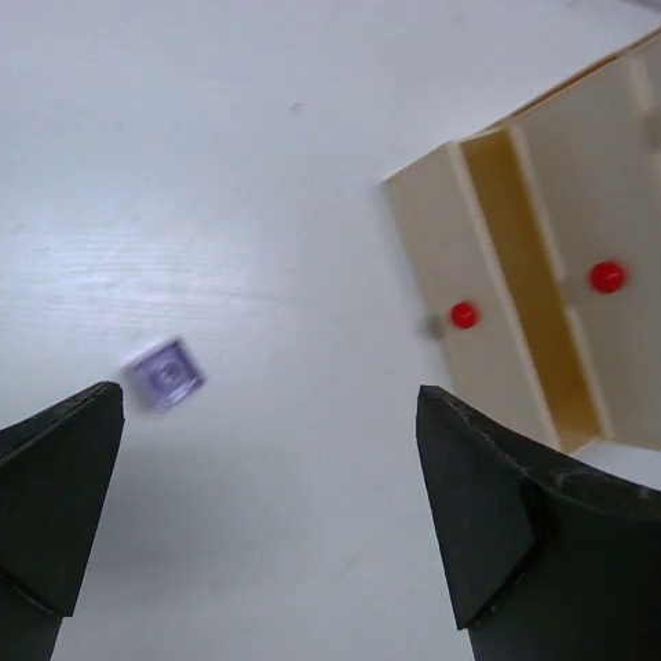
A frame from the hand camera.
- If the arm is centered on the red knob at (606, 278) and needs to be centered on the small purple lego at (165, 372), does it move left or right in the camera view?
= left
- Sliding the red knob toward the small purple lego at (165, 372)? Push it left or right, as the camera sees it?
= left
